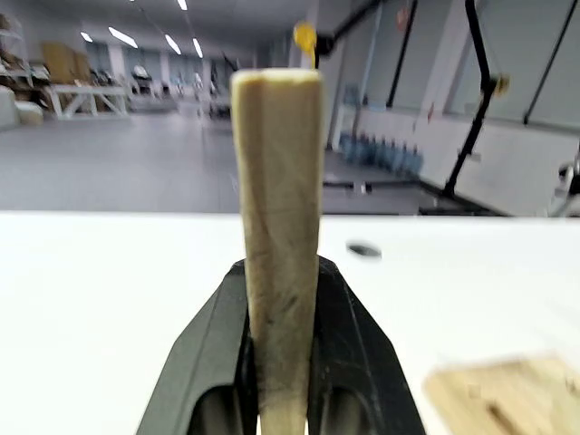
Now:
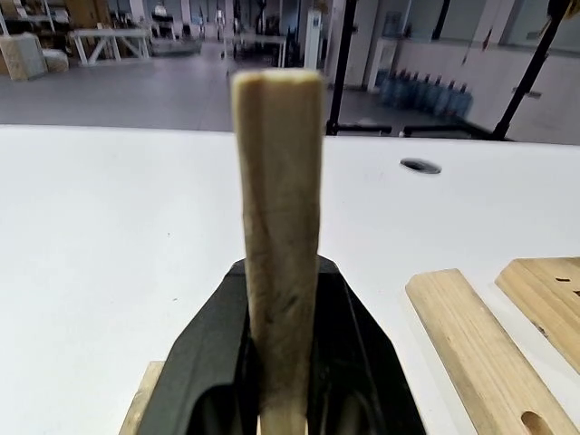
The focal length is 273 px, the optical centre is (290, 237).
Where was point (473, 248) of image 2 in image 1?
[405, 346]
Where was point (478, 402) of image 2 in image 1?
out of view
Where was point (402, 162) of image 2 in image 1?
[347, 245]
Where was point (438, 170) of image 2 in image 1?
[378, 254]
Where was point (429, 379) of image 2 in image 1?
out of view
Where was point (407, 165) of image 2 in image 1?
[351, 248]
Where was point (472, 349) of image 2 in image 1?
out of view
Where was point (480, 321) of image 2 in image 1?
out of view
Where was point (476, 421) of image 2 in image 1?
out of view
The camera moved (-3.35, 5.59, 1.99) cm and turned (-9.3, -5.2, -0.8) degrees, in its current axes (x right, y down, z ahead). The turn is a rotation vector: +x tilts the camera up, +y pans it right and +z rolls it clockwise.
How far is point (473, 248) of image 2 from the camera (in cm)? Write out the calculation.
Same point in image 1: (405, 346)
Lens distortion: small
Corrected for the turn = (405, 346) rotated by (9.3, 5.2, 0.8) degrees = (427, 302)
Parallax in y = 302 - 248 = 54 px
Pixels from centre = 302 - 237 = 65 px
Depth = (focal length × move down - pixels from centre × move ahead) / parallax = (273 × 5.59 - 65 × 1.99) / 54 = (1526.07 - 129.35) / 54 = 1396.72 / 54 = 25.9 cm
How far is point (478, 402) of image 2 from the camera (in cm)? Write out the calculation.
Same point in image 1: out of view, so can't triangulate
Depth by eye ≈ 12.9 cm
